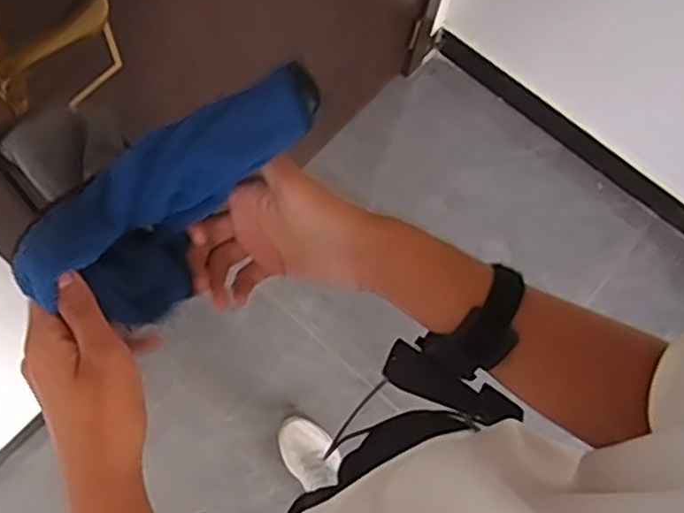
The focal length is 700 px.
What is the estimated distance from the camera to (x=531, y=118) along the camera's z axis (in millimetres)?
1971

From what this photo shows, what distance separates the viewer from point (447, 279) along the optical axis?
456mm

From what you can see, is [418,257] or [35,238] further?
[418,257]

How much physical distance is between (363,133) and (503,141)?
1.347ft

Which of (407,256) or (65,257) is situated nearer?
(65,257)

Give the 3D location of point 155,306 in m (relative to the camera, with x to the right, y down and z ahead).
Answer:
(-0.119, 0.032, 0.438)

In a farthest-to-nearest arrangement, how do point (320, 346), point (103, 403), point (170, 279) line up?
1. point (320, 346)
2. point (170, 279)
3. point (103, 403)

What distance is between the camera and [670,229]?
1.865 m

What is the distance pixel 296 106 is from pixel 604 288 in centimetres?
162.5

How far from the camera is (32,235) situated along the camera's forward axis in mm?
389

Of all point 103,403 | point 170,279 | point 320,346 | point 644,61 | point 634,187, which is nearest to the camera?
point 103,403

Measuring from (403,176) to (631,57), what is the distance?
59.7cm

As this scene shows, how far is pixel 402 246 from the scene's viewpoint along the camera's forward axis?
45.0 cm

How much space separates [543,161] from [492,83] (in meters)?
0.257

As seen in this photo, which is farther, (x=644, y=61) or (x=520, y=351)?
(x=644, y=61)

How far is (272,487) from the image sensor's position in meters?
1.518

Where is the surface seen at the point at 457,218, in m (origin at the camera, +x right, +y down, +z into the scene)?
(0.298, -0.099, 1.852)

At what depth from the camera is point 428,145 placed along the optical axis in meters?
1.916

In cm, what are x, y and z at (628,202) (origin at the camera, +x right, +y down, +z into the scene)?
(75.5, -14.2, 190.7)

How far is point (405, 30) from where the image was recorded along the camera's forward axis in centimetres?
183.1

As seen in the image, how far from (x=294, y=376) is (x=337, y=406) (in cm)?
13.1

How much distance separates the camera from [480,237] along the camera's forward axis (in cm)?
183.6

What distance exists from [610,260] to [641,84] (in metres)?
0.479
